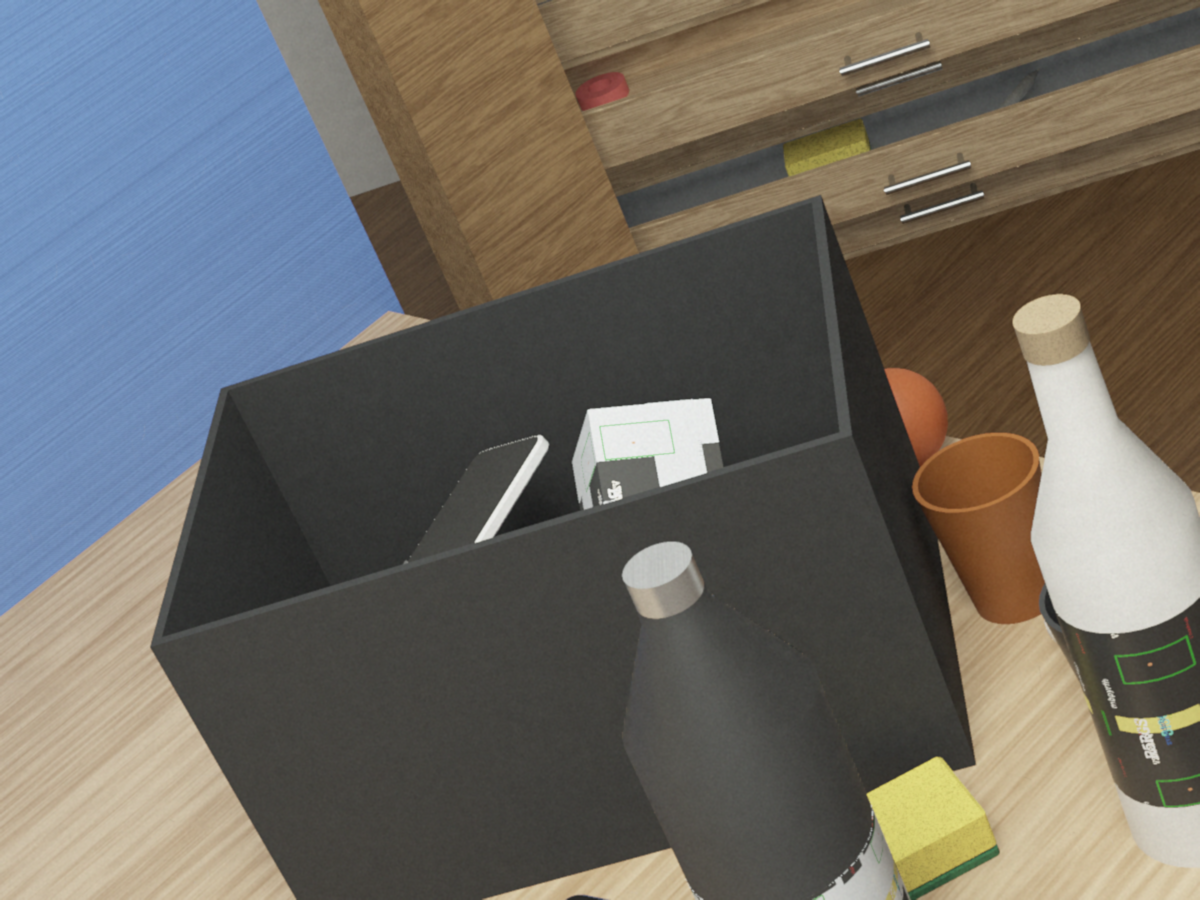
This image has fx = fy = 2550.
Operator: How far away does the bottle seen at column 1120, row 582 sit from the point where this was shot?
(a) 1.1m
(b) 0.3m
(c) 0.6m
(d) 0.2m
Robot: (a) 1.1m
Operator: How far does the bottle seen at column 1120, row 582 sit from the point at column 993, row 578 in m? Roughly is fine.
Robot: 0.3m.
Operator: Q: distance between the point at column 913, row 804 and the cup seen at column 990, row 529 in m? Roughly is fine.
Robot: 0.2m.
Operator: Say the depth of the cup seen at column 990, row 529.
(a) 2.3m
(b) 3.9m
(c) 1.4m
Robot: (c) 1.4m
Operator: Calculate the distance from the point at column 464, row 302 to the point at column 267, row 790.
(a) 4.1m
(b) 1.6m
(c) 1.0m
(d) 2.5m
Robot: (b) 1.6m
